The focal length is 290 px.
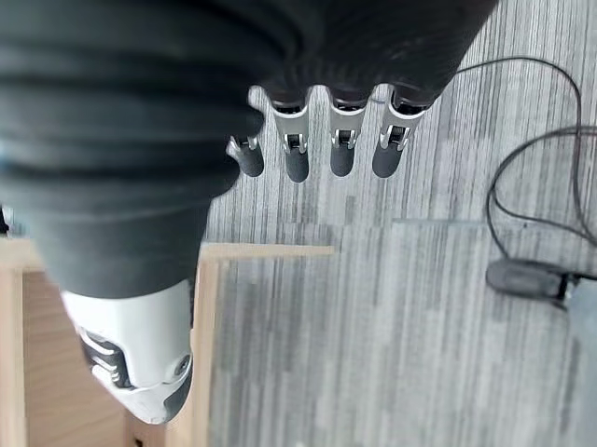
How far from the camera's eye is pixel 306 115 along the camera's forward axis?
13.8 cm

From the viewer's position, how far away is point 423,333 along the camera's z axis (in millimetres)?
599

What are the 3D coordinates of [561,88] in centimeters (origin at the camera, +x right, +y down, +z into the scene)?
(46.3, -25.0, 48.5)

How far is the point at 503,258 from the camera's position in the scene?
52.9 centimetres

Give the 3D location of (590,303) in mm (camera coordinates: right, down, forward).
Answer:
(448, 97, 425)

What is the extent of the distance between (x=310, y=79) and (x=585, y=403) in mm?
696

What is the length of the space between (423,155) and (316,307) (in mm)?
416

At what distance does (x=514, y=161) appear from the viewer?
1.706 ft

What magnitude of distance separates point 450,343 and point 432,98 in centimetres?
59.4

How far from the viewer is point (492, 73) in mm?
537

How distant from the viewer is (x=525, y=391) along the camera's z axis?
511mm

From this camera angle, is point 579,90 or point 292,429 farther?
point 292,429

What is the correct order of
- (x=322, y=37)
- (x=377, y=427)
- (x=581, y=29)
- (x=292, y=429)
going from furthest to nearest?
(x=292, y=429) → (x=377, y=427) → (x=581, y=29) → (x=322, y=37)

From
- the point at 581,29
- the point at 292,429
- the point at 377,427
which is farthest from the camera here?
the point at 292,429

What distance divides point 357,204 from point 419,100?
0.575 m

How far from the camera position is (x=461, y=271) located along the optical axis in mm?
563

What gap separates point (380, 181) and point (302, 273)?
0.290 m

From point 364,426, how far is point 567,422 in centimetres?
36.7

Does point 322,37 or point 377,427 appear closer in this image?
point 322,37

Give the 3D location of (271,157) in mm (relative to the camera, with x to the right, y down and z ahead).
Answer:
(-35, -218, 801)

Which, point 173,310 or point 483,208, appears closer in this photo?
point 173,310

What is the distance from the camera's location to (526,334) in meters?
0.511

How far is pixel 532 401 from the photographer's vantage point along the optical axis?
0.505m
